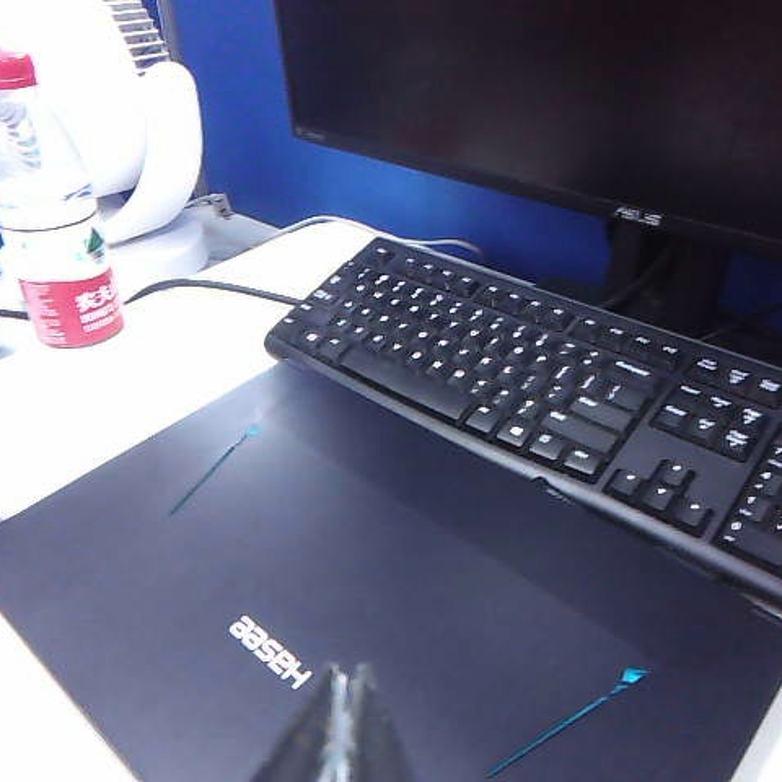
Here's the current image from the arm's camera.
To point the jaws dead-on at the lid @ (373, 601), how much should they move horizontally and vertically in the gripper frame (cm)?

left 1.5 cm, down 19.0 cm

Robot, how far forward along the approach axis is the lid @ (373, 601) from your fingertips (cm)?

18.6 cm

